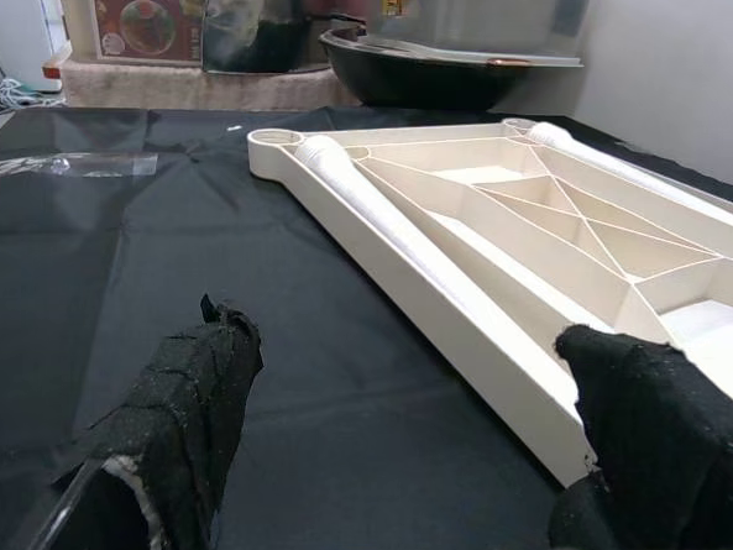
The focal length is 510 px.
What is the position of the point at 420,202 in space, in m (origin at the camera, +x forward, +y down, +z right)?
(0.406, -0.059, 0.044)

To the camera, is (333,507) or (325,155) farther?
(325,155)

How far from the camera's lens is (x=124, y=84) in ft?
2.722

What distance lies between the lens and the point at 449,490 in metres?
0.193

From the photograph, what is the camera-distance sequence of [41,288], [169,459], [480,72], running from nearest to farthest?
[169,459]
[41,288]
[480,72]

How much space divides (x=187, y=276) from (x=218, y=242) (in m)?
0.045

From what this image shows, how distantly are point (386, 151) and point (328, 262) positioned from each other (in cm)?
17.6

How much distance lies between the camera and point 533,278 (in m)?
0.310

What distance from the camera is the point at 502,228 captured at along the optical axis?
36.7 centimetres

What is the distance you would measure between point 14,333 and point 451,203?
11.72 inches

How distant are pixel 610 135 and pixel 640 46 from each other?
0.388ft

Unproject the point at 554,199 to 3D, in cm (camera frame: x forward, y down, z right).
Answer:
(42.3, -6.4, 16.0)

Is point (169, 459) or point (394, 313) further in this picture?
point (394, 313)

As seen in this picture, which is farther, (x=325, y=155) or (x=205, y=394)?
(x=325, y=155)

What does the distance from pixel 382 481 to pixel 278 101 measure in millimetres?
833

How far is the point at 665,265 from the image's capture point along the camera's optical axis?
0.331 meters

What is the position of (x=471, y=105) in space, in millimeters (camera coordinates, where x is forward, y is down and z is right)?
(720, -244, 152)

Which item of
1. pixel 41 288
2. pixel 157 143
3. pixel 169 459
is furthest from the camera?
pixel 157 143

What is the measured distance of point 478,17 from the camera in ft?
2.124

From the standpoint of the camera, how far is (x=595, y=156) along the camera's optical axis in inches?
19.39

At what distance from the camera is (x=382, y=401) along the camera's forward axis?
23.0 cm

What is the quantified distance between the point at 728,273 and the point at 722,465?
326 mm

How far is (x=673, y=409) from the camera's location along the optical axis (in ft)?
0.229
